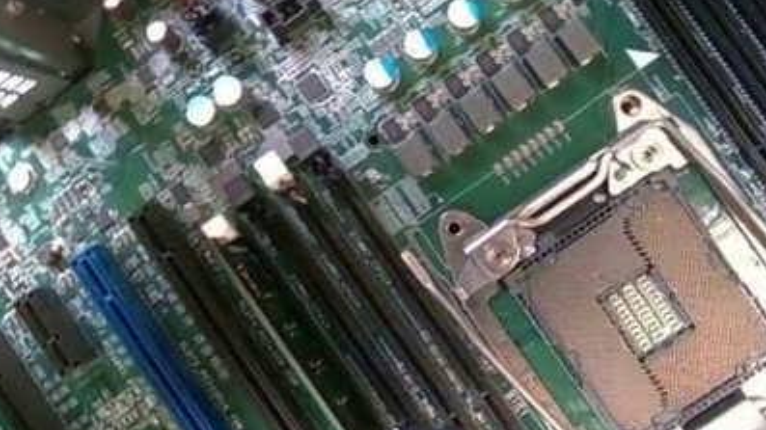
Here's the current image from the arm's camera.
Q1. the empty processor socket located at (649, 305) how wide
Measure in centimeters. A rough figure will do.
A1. 5 centimeters

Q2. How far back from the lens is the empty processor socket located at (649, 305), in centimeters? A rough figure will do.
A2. 20 centimeters

